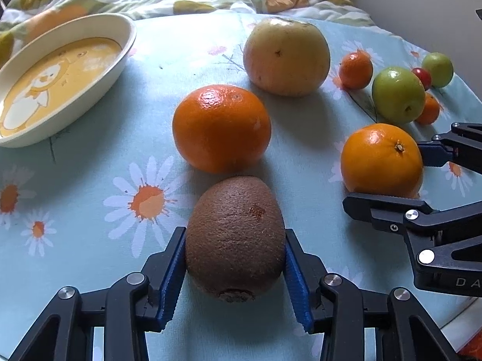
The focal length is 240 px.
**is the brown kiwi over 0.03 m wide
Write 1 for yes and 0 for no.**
1

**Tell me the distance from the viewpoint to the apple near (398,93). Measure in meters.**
Seen from the camera, the apple near (398,93) lies at a depth of 0.16 m.

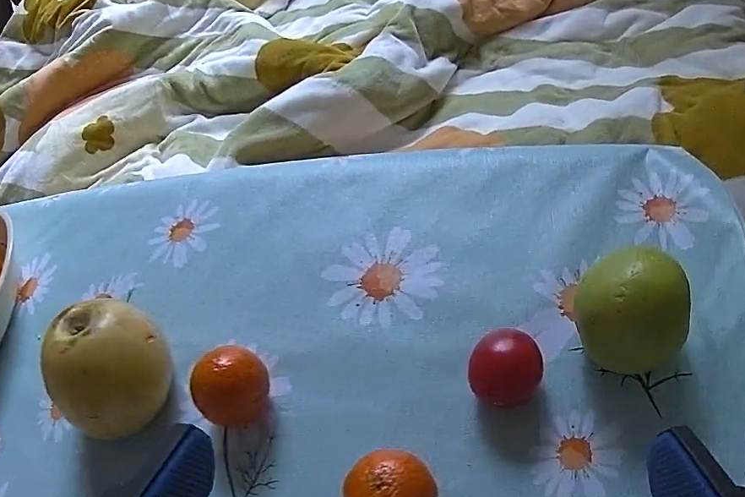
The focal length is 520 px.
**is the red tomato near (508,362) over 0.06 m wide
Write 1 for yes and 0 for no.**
0

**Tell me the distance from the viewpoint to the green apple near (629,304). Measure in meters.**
Seen from the camera, the green apple near (629,304) lies at a depth of 0.18 m.

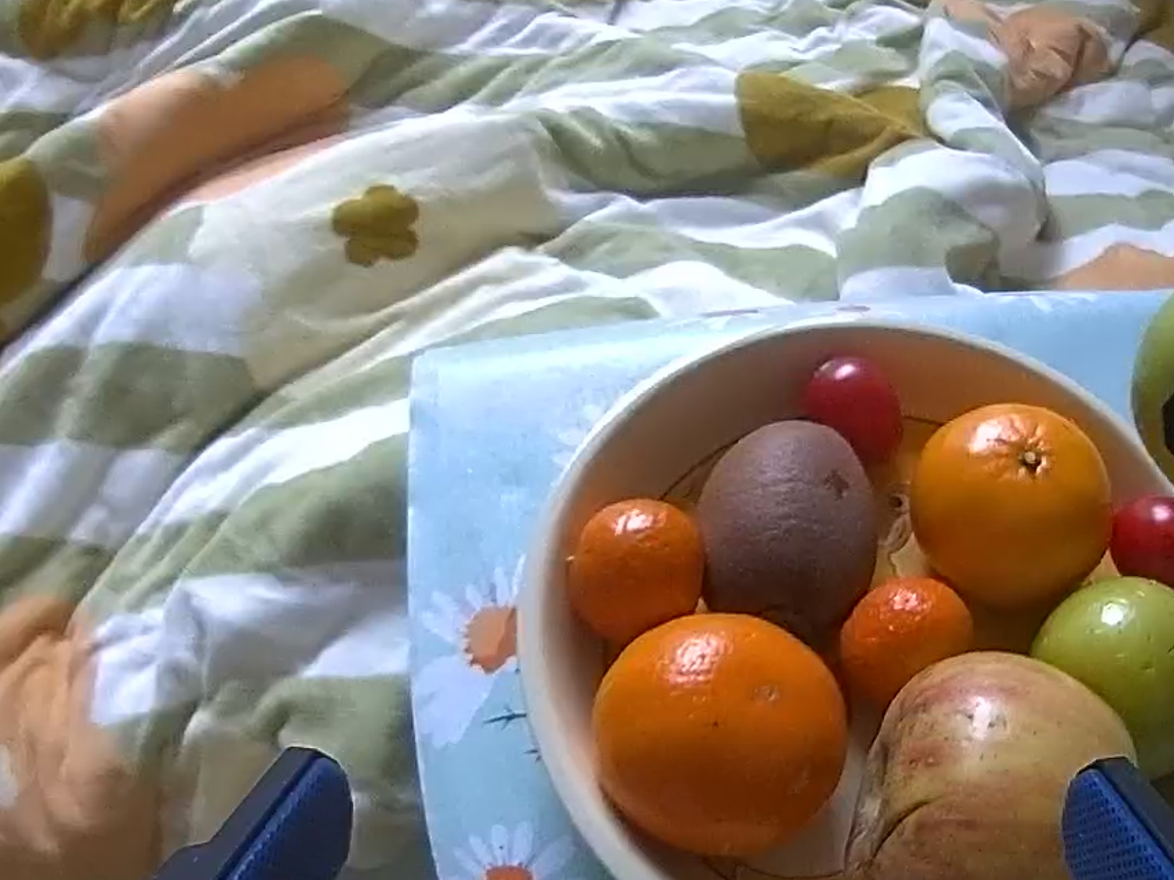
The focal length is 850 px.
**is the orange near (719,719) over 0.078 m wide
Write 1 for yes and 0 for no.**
0

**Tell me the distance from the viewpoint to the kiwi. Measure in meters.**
Seen from the camera, the kiwi lies at a depth of 0.21 m.

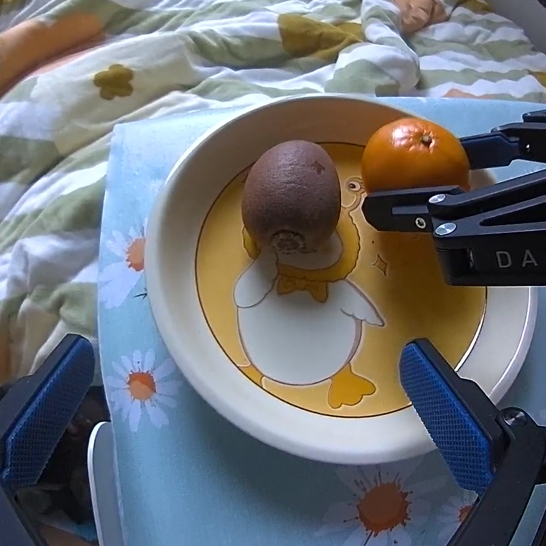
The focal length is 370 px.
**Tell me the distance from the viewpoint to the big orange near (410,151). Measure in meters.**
Seen from the camera, the big orange near (410,151) lies at a depth of 0.15 m.

